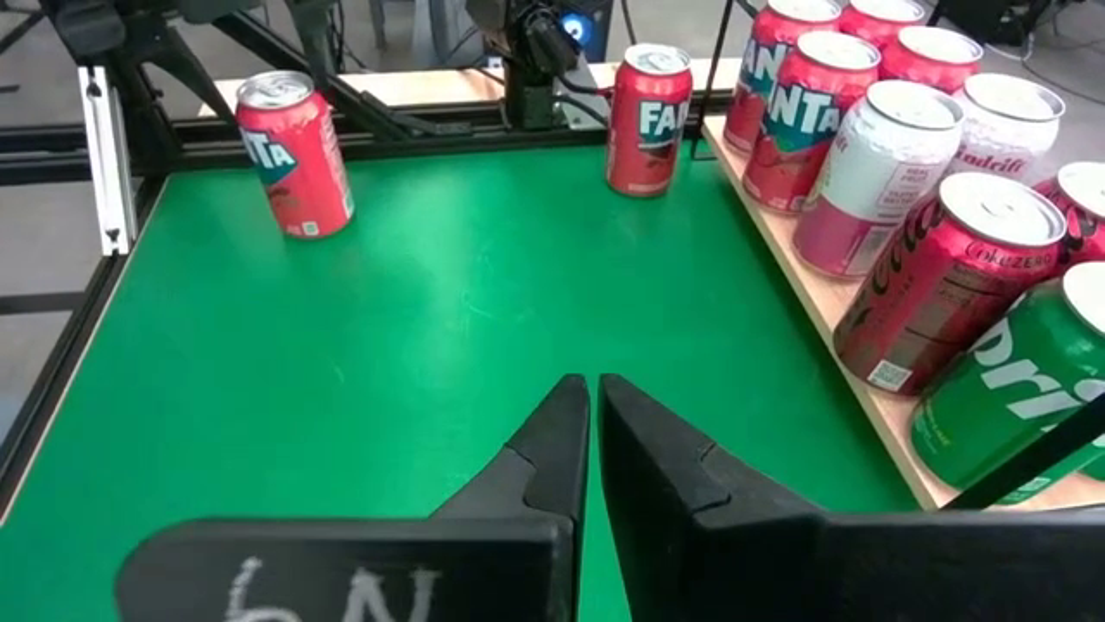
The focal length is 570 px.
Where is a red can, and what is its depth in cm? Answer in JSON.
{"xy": [285, 123], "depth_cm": 39.9}
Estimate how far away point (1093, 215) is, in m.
0.264
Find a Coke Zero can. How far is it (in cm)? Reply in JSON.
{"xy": [972, 249], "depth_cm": 25.6}
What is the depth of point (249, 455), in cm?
34.5
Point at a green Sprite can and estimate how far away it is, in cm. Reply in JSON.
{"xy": [1026, 377], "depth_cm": 23.6}
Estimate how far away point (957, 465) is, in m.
0.280
